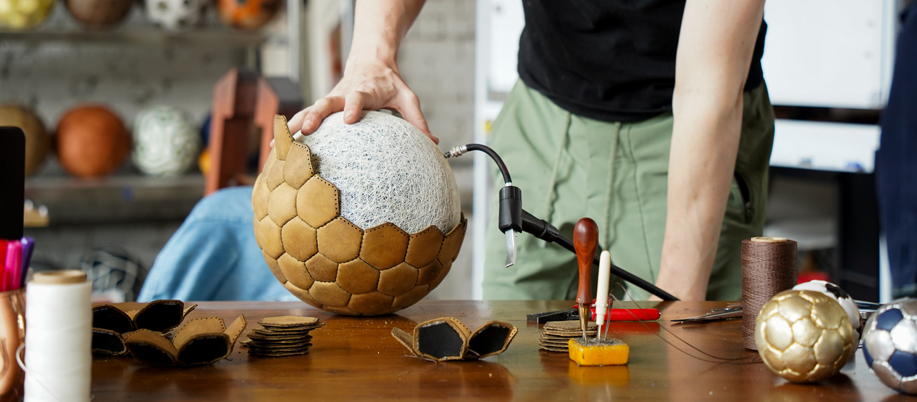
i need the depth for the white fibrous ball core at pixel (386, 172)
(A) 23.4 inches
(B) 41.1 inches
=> B
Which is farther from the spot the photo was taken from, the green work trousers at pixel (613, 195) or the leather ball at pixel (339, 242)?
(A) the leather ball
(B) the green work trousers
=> B
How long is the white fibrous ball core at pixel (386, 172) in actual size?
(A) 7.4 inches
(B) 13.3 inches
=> A
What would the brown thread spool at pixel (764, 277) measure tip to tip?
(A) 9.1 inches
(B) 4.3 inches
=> B
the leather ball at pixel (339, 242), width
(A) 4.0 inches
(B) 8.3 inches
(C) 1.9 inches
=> B
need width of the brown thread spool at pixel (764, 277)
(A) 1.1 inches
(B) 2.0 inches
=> B
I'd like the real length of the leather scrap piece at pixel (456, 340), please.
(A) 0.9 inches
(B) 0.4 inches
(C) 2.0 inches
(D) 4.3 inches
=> D
